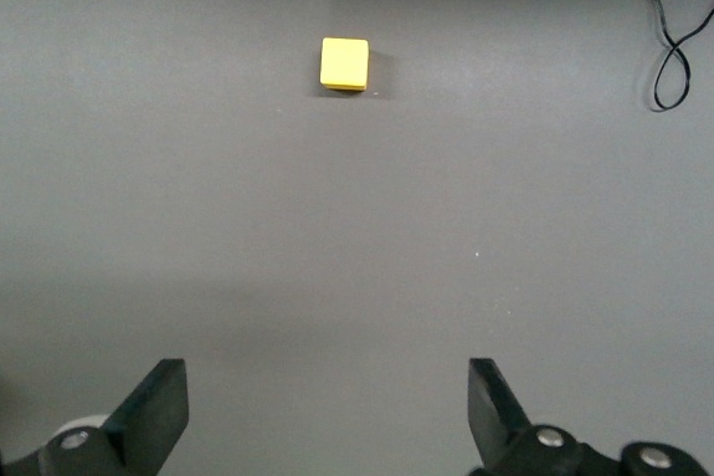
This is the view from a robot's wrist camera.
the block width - 5.2 cm.
